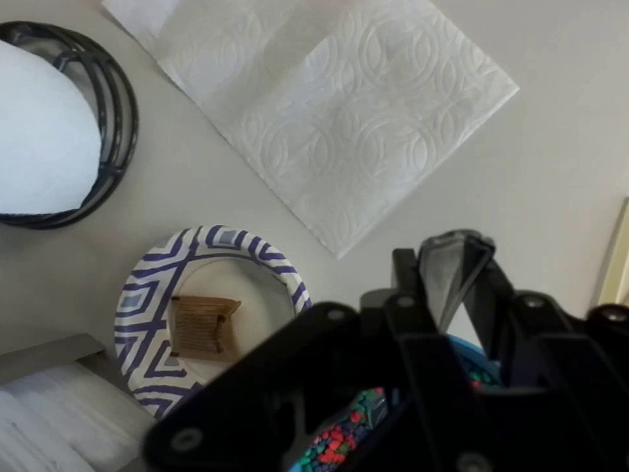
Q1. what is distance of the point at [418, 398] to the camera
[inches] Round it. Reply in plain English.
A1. Relative to the camera, the point at [418, 398] sits at a depth of 3 in.

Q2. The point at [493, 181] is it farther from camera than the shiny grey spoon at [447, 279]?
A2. Yep.

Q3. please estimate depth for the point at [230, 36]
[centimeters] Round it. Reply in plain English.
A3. Seen from the camera, the point at [230, 36] lies at a depth of 38 cm.

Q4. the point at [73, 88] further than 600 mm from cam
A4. Nope.

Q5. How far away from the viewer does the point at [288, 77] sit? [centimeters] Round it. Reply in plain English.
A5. The point at [288, 77] is at a depth of 37 cm.

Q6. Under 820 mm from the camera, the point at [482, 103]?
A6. Yep.

